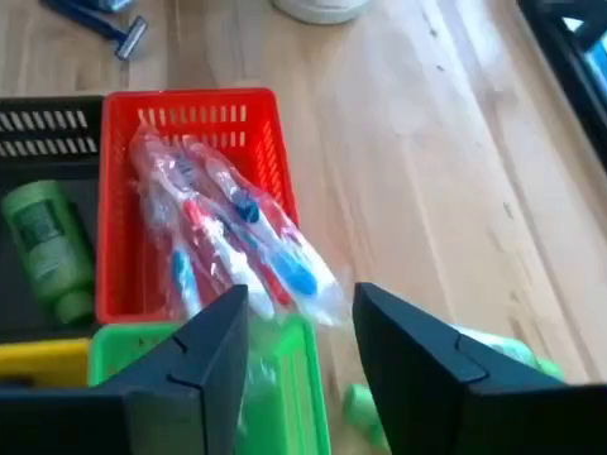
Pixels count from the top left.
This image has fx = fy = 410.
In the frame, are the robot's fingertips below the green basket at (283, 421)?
No.
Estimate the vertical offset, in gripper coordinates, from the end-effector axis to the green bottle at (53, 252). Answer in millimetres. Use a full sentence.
For the arm to point straight at the green bottle at (53, 252), its up/down shift in gripper coordinates is 47mm down.
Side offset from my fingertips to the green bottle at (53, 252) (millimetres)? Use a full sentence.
The arm's lateral step to align the jaws with the green bottle at (53, 252) is 143mm left.
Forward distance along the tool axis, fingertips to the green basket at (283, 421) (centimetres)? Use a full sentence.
Looking down the gripper's axis, the fingertips are behind the green basket at (283, 421) by 9.5cm.
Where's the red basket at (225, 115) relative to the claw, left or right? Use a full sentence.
Measured against the claw, the red basket at (225, 115) lies left.
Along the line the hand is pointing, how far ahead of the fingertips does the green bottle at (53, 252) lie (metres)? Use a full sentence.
Measured along the approach axis, the fingertips are short of the green bottle at (53, 252) by 0.133m.
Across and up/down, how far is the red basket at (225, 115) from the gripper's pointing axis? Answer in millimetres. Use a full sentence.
Aligning the claw with the red basket at (225, 115) in the end effector's frame takes 42mm left and 28mm up.
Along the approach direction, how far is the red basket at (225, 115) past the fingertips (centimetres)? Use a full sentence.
The axial distance from the jaws to the red basket at (225, 115) is 20.6cm.
